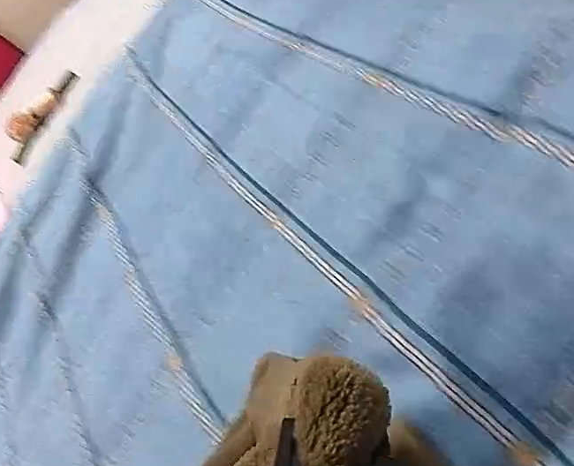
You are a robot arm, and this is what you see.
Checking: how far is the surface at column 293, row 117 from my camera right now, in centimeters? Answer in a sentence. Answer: The estimated depth of the surface at column 293, row 117 from the camera is 43.6 centimeters.
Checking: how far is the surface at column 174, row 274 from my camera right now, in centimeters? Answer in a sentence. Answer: The estimated depth of the surface at column 174, row 274 from the camera is 44.8 centimeters.
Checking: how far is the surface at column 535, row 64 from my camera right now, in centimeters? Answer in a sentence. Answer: The estimated depth of the surface at column 535, row 64 from the camera is 29.6 centimeters.
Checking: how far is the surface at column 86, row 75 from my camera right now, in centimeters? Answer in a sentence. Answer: The estimated depth of the surface at column 86, row 75 from the camera is 148.4 centimeters.
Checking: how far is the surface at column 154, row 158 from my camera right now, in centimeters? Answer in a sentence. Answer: The estimated depth of the surface at column 154, row 158 from the camera is 55.5 centimeters.
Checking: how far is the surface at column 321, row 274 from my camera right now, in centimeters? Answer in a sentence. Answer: The estimated depth of the surface at column 321, row 274 from the camera is 34.3 centimeters.
